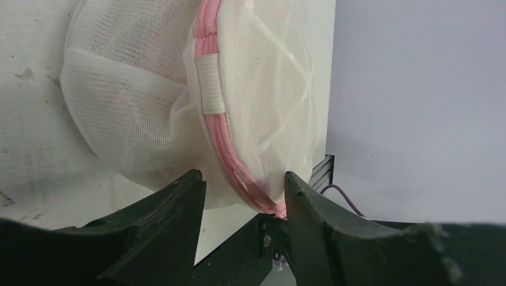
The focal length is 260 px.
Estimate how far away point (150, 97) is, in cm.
13.0
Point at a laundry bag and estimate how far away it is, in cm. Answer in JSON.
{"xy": [173, 92], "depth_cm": 13.2}
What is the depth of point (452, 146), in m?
0.578
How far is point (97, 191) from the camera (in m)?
0.193
